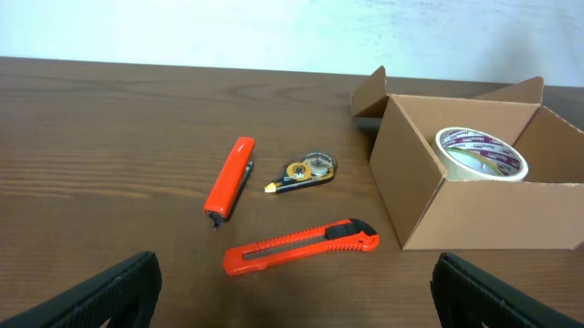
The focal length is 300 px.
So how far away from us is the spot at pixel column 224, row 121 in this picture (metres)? 0.433 metres.
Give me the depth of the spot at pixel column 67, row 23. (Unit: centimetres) 50.8 centimetres.
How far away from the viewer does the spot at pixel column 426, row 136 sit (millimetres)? 363 millimetres.
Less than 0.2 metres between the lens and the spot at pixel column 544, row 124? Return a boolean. False
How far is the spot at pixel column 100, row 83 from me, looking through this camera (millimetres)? 487 millimetres.
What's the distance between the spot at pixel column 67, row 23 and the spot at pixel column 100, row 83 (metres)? 0.133 metres.
